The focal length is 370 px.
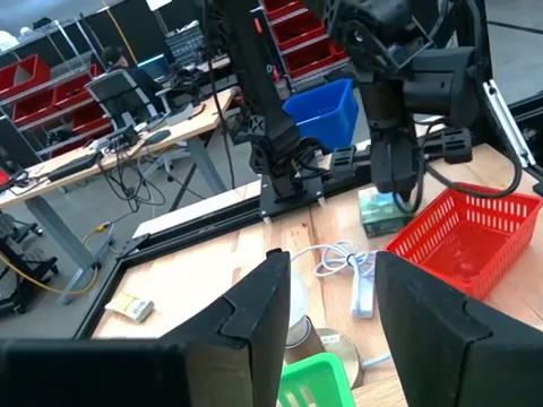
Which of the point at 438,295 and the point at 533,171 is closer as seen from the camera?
the point at 438,295

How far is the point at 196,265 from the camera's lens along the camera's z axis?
2.187 ft

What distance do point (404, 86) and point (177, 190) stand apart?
10.581ft

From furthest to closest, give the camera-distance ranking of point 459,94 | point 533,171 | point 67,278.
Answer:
point 67,278, point 533,171, point 459,94

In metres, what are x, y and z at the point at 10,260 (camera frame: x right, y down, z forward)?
(-1.786, 0.395, 2.648)

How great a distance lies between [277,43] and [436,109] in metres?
4.460

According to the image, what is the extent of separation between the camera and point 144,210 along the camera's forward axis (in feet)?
11.132

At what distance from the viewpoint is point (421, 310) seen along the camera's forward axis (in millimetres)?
71

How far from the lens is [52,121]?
4.648 meters

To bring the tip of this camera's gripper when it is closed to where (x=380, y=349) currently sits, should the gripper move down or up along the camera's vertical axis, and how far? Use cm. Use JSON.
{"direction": "down", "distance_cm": 13.4}

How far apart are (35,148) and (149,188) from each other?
2.175m

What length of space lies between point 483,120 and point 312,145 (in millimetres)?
351

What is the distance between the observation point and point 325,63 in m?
4.507

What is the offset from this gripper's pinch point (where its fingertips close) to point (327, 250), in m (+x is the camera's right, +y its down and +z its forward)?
(0.065, 0.050, 0.436)

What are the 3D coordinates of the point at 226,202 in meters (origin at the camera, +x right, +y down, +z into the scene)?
(-0.096, -0.001, 0.812)

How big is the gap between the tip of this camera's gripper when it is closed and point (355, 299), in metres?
0.334

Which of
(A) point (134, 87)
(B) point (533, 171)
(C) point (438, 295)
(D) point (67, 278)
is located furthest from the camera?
(A) point (134, 87)

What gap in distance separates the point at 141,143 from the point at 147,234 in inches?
51.52

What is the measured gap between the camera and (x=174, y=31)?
4403mm

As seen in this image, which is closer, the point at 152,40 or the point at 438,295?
the point at 438,295

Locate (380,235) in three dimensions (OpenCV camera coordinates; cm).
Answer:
(16.0, 4.7, 52.4)

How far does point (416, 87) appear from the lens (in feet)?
1.204

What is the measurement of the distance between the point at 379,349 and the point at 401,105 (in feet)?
0.888

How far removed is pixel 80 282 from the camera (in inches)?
107.34

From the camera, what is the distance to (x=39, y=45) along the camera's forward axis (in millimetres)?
4417

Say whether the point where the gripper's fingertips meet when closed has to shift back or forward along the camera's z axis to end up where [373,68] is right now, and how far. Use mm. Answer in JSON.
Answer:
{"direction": "forward", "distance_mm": 272}

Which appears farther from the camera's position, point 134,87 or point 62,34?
point 62,34
